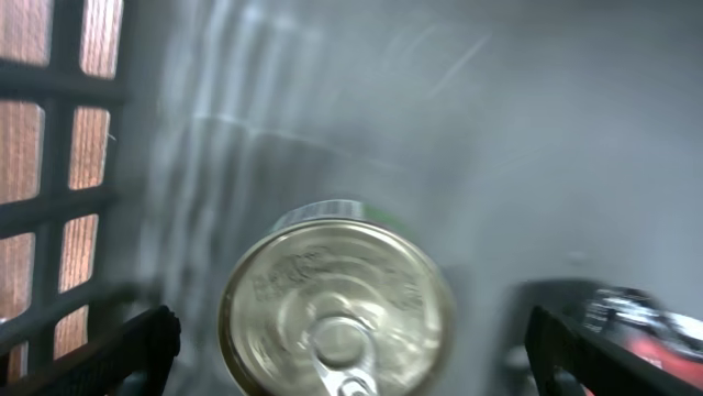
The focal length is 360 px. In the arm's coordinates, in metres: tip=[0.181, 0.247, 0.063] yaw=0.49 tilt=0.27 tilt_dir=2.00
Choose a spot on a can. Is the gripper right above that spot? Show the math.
Can: at (335, 275)
Spot straight below the gripper: (348, 283)
Offset right in the picture ≈ -0.004 m
Offset up in the picture ≈ 0.003 m
Picture right, in the arm's axes = (cos(yaw), sin(yaw)) = (cos(0.49), sin(0.49)) = (0.882, 0.471)
Picture up, in the arm's axes = (-sin(yaw), cos(yaw)) = (-0.471, 0.882)
Move = offset right · picture right + offset up · picture up = -0.004 · (0.882, 0.471) + 0.003 · (-0.471, 0.882) = (-0.005, 0.001) m
Goal = tip + move = (0.181, 0.247) + (-0.005, 0.001) = (0.176, 0.248) m
Length of the move = √((-0.005)² + 0.001²) = 0.005 m
Lined up (within 0.02 m)? 0.005 < 0.02, so yes
